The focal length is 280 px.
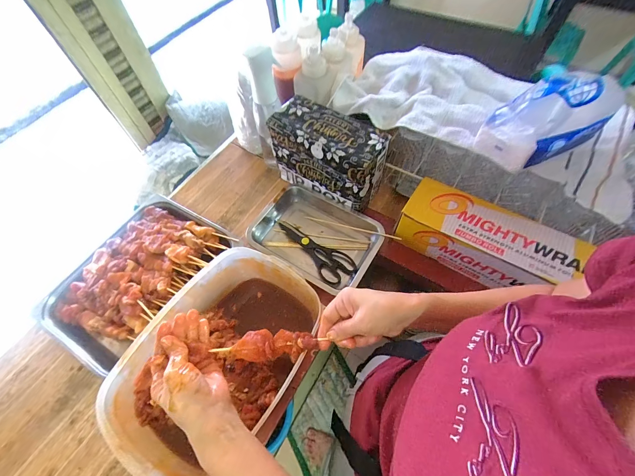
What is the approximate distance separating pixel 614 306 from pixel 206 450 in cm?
37.2

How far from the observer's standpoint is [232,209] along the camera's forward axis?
0.680 metres

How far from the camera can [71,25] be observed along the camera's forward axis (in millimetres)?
865

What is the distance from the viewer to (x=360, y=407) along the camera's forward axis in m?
0.404

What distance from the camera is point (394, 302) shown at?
349 millimetres

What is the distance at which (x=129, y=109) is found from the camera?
1.122 m

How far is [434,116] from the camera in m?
0.567

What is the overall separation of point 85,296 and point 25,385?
174 mm

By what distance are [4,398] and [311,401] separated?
0.919 meters

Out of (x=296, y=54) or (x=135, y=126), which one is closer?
(x=296, y=54)

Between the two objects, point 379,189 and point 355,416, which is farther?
point 379,189

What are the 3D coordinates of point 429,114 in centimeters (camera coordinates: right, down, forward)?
(22.3, -24.7, 57.0)

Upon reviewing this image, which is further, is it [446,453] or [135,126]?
[135,126]

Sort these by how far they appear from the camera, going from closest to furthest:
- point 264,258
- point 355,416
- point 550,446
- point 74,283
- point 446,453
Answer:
point 550,446 → point 446,453 → point 355,416 → point 264,258 → point 74,283

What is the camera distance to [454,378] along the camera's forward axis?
0.244m

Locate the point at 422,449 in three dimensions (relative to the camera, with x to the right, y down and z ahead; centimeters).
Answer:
(8.2, 16.6, 22.4)

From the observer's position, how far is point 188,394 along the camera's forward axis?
0.307 metres

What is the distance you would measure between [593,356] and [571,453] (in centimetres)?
6.8

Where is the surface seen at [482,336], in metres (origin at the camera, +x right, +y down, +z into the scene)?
(0.147, 0.088, 0.255)

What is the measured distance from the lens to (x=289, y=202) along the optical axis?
0.678 metres

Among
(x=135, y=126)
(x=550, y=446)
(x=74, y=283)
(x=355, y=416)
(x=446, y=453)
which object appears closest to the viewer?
(x=550, y=446)

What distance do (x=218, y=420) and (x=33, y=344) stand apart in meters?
0.484

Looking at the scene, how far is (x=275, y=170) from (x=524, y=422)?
663mm
